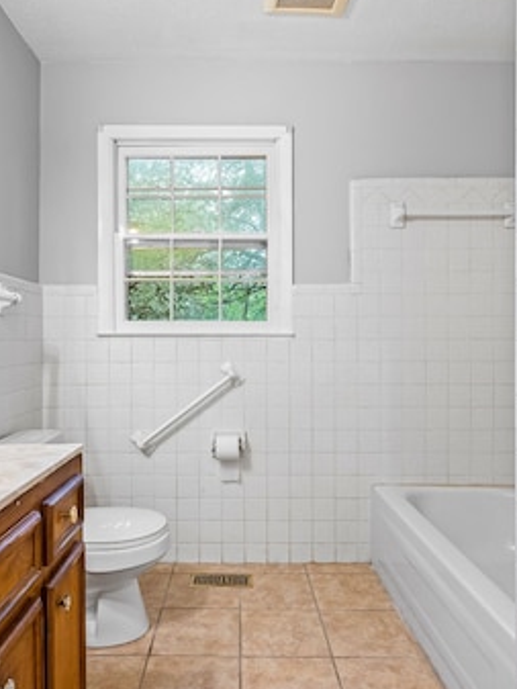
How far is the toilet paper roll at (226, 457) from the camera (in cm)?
270.8
